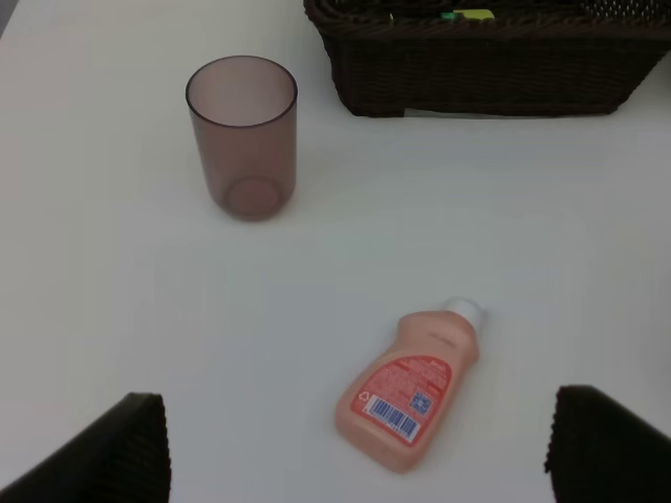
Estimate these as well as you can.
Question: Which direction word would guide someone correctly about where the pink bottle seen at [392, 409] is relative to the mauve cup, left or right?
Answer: right

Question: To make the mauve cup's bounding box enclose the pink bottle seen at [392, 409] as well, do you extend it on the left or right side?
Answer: right

